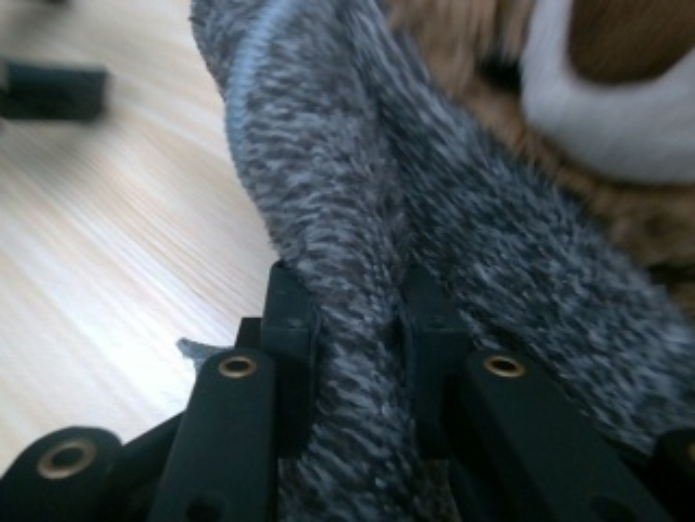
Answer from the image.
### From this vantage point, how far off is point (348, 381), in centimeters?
The depth is 8.0 cm.

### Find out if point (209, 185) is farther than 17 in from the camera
no

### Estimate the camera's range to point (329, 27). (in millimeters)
Roughly 90 mm from the viewpoint.

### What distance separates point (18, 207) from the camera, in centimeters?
I'd say 19.0 cm.

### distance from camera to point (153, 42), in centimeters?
It's 20.5 cm away.

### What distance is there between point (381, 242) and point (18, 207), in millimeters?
roughly 180 mm

